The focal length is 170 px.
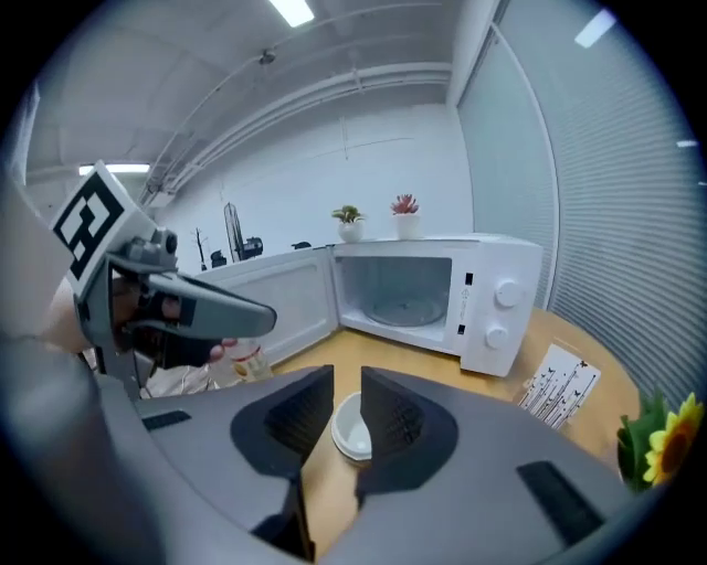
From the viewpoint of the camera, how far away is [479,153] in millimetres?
1063

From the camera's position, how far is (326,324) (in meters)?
0.454

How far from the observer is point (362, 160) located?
179.2cm

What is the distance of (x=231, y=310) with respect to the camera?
4.23 inches

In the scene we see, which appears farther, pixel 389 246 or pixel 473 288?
pixel 389 246

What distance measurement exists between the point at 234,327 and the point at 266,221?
2757 mm

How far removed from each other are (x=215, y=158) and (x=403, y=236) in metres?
3.427

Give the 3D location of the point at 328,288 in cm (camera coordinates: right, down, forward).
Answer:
(-5.9, 1.1, 44.5)

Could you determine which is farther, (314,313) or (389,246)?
(314,313)

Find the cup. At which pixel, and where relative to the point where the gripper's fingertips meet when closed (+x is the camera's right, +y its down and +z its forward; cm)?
(350, 425), offset (0.7, 15.9, 10.0)

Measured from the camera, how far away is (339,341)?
45.2cm

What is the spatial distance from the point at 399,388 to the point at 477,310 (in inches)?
10.03

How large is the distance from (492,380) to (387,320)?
0.909 ft

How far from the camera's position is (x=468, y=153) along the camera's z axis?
1.268 m

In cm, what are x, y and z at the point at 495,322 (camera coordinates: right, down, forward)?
(23.7, 6.3, 21.9)

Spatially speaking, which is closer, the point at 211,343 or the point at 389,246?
the point at 211,343

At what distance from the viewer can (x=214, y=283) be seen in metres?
0.257

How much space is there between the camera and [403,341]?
381 mm
